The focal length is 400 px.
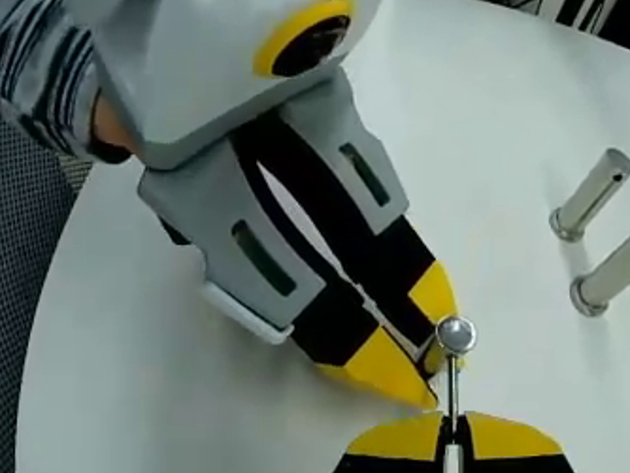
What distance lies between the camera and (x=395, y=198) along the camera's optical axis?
143 millimetres

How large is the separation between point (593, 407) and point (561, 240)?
0.345ft

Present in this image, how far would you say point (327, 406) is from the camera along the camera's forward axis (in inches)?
6.32

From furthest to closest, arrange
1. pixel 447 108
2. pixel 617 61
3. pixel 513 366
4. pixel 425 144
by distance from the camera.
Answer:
1. pixel 617 61
2. pixel 447 108
3. pixel 425 144
4. pixel 513 366

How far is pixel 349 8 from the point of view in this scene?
0.263 feet

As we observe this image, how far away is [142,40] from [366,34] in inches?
11.97

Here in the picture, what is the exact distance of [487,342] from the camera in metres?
0.174

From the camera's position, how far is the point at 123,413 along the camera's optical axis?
6.17 inches

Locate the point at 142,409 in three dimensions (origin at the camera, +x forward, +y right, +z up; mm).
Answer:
(158, -84, -75)

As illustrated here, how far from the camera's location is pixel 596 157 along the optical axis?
254 millimetres

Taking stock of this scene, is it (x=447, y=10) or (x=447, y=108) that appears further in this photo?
(x=447, y=10)

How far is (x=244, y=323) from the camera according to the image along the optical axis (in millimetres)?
119

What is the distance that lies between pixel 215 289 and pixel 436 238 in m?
0.134

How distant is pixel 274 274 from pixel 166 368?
0.292 ft

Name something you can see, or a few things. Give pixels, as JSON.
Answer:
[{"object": "cotter pin", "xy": [449, 402]}]

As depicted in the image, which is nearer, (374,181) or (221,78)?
(221,78)

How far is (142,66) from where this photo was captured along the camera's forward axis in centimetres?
7.6

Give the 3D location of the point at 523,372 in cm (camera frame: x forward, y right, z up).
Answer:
(16.5, 9.7, -6.7)
